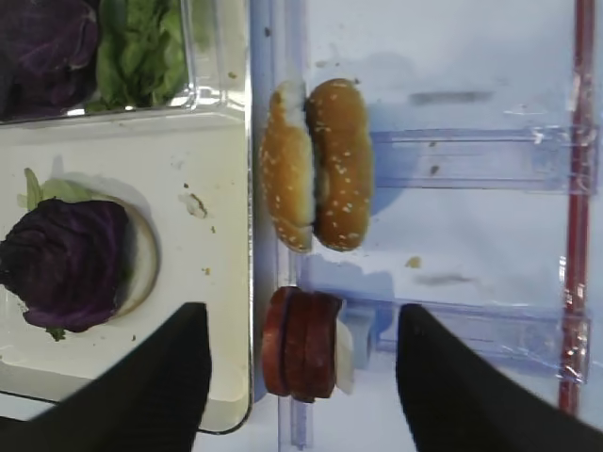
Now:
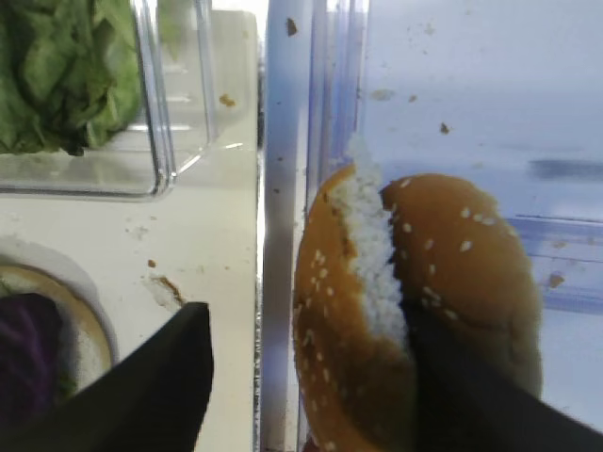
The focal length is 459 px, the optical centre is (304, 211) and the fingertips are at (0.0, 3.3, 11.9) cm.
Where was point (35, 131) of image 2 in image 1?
[123, 93]
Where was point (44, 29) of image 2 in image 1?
[132, 39]
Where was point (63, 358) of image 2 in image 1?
[126, 252]
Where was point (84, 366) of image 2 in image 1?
[139, 257]
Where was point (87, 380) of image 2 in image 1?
[140, 267]
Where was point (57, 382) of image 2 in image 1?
[121, 265]
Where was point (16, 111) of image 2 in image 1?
[114, 80]
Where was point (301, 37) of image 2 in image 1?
[273, 37]
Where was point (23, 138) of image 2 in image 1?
[116, 97]
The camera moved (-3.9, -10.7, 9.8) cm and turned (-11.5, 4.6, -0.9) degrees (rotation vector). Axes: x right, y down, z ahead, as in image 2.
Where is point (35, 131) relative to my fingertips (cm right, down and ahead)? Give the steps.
Match in image 1: (123, 93)
Lens distortion: small
Corrected for the turn = (123, 93) rotated by (11.5, -4.6, 0.9) degrees = (65, -23)
Shift in y = -23 − 131 = -154 px
Pixels from centre = -23 − 211 = -234 px
Depth = (focal length × move down − pixels from centre × move ahead) ÷ shift = (459 × (-10.7) − (-234) × 9.8) ÷ (-154) = (-4911.3 − (-2293.2)) ÷ (-154) = -2618.1 ÷ (-154) = 17.0 cm
Right of the camera ≈ -9.8 cm
Down from the camera ≈ -3.0 cm
From the fingertips = (right, down, depth) − fingertips = (-9.8, -3.0, 17.0) − (0.0, 3.3, 11.9) = (-9.8, -6.3, 5.1) cm
Is that point where the fingertips would close? no
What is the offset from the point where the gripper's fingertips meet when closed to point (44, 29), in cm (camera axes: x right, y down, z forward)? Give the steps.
Match in image 1: (132, 39)
Lens distortion: small
Corrected for the turn = (132, 39) rotated by (11.5, -4.6, 0.9) degrees = (71, -89)
Shift in y = -89 − 29 = -118 px
Pixels from centre = -89 − 211 = -300 px
Depth = (focal length × move down − pixels from centre × move ahead) ÷ shift = (459 × (-10.7) − (-300) × 9.8) ÷ (-118) = (-4911.3 − (-2940)) ÷ (-118) = -1971.3 ÷ (-118) = 16.7 cm
Right of the camera ≈ -9.3 cm
Down from the camera ≈ -6.6 cm
From the fingertips = (right, down, depth) − fingertips = (-9.3, -6.6, 16.7) − (0.0, 3.3, 11.9) = (-9.3, -9.9, 4.8) cm
Is that point where the fingertips would close? no
